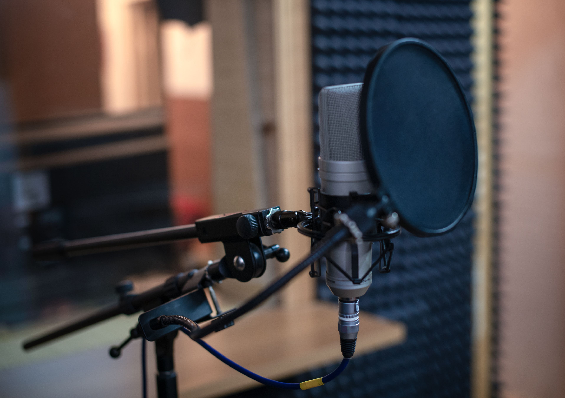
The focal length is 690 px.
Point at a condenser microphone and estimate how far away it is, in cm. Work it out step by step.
Location: (343, 179)
Opposite edges: (338, 86), (350, 297)
Size in the image = √((350 - 338)² + (297 - 86)²) = 211 px
Real size ≈ 18.7 cm
Depth = focal length · real size / size in the image = 690 · 18.7 / 211 = 61.2 cm
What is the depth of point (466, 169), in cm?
61.8
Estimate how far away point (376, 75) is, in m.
0.55
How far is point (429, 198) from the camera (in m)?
0.58
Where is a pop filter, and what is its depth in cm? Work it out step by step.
Location: (418, 136)
Opposite edges: (398, 40), (439, 233)
Size in the image = √((439 - 398)² + (233 - 40)²) = 197 px
Real size ≈ 16.6 cm
Depth = focal length · real size / size in the image = 690 · 16.6 / 197 = 58.1 cm
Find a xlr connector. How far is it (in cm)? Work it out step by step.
Location: (348, 325)
Opposite edges: (347, 357), (348, 298)
Size in the image = √((348 - 347)² + (357 - 298)²) = 59 px
Real size ≈ 5.3 cm
Depth = focal length · real size / size in the image = 690 · 5.3 / 59 = 62.0 cm
